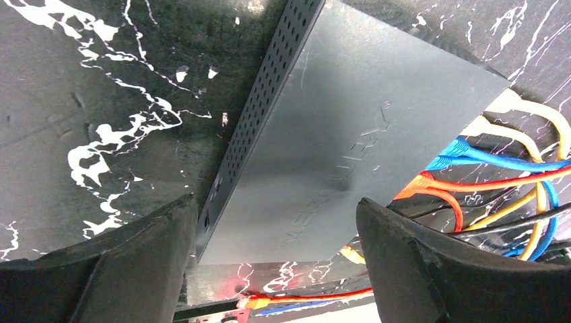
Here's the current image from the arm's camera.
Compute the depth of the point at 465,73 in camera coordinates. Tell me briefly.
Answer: The z-distance from the camera to the point at 465,73 is 0.113 meters.
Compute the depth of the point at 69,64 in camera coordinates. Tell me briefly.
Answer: The z-distance from the camera to the point at 69,64 is 0.100 meters.
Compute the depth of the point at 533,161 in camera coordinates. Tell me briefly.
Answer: The z-distance from the camera to the point at 533,161 is 0.222 meters.
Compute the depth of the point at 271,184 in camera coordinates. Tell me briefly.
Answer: The z-distance from the camera to the point at 271,184 is 0.136 meters.
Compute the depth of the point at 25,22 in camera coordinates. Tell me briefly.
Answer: The z-distance from the camera to the point at 25,22 is 0.089 meters.
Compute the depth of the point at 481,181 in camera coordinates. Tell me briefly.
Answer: The z-distance from the camera to the point at 481,181 is 0.241 meters.
